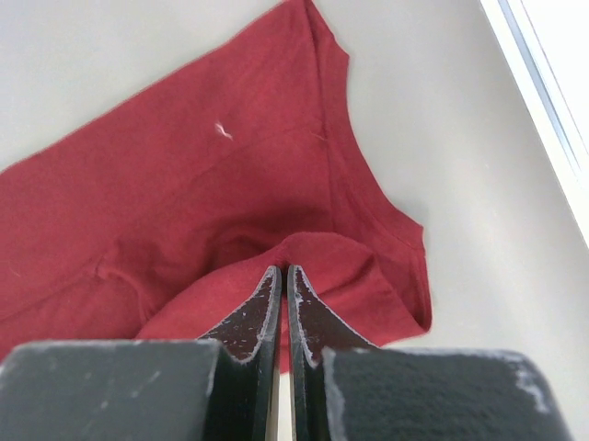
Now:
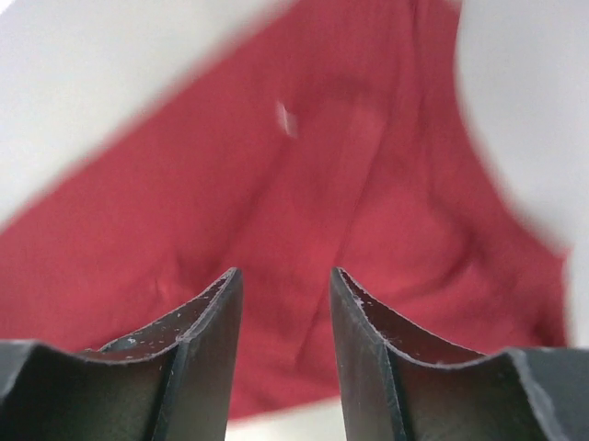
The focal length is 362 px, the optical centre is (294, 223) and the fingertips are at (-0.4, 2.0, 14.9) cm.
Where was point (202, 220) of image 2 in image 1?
[146, 212]
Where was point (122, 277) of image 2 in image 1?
[61, 265]
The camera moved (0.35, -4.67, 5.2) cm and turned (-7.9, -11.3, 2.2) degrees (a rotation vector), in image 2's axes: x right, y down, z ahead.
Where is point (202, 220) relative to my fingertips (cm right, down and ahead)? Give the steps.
In image 1: (146, 212)
Lens distortion: small
Corrected for the turn = (146, 212) rotated by (7.9, 11.3, -2.2) degrees = (222, 168)
Disparity in y = 168 - 220 = -52 px
Pixels from centre = 168 - 223 = -55 px
Depth = (focal length * move down - pixels from centre * move ahead) / disparity = (362 * (-4.67) - (-55) * 5.2) / (-52) = (-1690.54 - (-286)) / (-52) = -1404.54 / (-52) = 27.0 cm
Right of the camera = (x - centre x) * depth / focal length = (202 - 294) * 27.0 / 362 = -6.9 cm
Down from the camera = (y - centre y) * depth / focal length = (220 - 223) * 27.0 / 362 = -0.2 cm
Offset = (right, down, depth) - fingertips = (-6.9, -0.2, 27.0) - (-0.4, 2.0, 14.9) = (-6.5, -2.2, 12.1) cm
Would the fingertips close on that exact spot? no
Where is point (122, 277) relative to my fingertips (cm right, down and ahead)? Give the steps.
In image 1: (61, 265)
Lens distortion: small
Corrected for the turn = (61, 265) rotated by (7.9, 11.3, -2.2) degrees = (154, 220)
Disparity in y = 220 - 277 = -57 px
Pixels from centre = 220 - 223 = -3 px
Depth = (focal length * move down - pixels from centre * move ahead) / disparity = (362 * (-4.67) - (-3) * 5.2) / (-57) = (-1690.54 - (-15.6)) / (-57) = -1674.94 / (-57) = 29.4 cm
Right of the camera = (x - centre x) * depth / focal length = (122 - 294) * 29.4 / 362 = -14.0 cm
Down from the camera = (y - centre y) * depth / focal length = (277 - 223) * 29.4 / 362 = 4.4 cm
Offset = (right, down, depth) - fingertips = (-14.0, 4.4, 29.4) - (-0.4, 2.0, 14.9) = (-13.6, 2.4, 14.5) cm
Would the fingertips close on that exact spot? no
